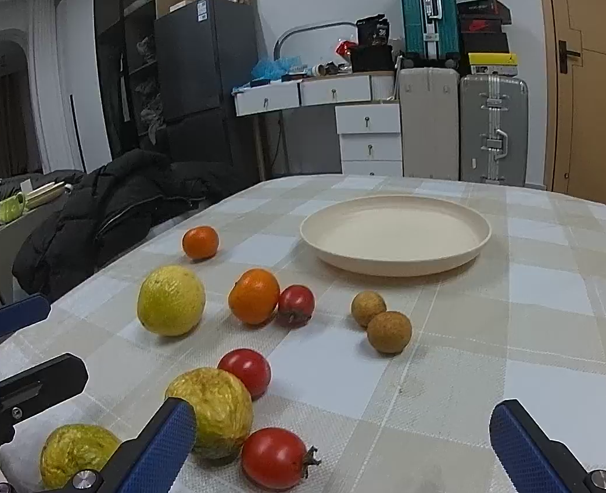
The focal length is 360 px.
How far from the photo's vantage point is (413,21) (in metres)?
1.811

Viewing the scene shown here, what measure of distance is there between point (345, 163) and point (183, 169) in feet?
4.669

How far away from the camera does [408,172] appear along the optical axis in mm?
2153

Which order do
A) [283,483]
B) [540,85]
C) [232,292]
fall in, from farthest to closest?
1. [540,85]
2. [232,292]
3. [283,483]

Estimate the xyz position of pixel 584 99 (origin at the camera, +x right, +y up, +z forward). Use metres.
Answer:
(2.215, 1.345, 2.070)

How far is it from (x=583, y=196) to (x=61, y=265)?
343.5 centimetres

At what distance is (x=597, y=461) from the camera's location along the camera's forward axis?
0.112 meters

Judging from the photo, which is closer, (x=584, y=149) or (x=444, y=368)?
(x=444, y=368)

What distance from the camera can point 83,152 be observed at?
342.3 cm

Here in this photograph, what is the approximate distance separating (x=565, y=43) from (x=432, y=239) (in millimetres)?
3002

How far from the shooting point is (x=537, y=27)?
6.562ft

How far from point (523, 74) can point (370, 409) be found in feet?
10.020

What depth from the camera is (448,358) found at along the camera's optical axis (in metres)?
0.211

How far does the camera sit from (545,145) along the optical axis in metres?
2.389

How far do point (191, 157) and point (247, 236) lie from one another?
8.606 feet

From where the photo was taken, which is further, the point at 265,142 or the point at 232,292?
the point at 265,142

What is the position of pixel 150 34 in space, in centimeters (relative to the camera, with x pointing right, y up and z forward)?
(-146.2, 204.3, 270.6)

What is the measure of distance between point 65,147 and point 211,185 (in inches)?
136.40

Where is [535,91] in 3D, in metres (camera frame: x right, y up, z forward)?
(1.794, 1.351, 2.244)

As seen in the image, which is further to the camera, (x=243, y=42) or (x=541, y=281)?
(x=243, y=42)

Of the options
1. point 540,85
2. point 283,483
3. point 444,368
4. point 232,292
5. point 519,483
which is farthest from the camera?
point 540,85

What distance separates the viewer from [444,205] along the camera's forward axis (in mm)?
425

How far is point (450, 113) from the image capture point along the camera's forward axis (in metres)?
1.903
